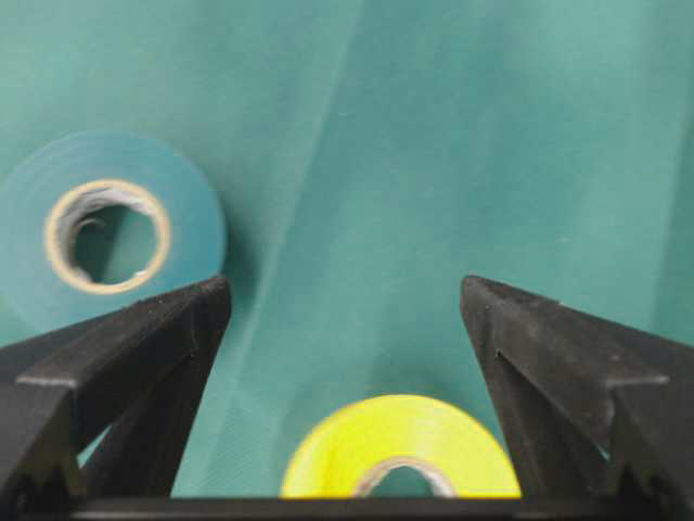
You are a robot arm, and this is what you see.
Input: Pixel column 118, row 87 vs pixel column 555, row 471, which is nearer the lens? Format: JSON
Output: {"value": "pixel column 555, row 471"}
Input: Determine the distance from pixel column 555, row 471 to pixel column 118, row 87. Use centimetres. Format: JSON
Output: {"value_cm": 19.9}
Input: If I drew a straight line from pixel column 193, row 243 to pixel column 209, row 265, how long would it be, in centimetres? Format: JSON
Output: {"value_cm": 0.9}
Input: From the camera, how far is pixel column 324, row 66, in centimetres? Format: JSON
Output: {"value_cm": 26.1}
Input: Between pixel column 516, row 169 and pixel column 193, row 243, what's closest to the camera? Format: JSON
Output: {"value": "pixel column 193, row 243"}
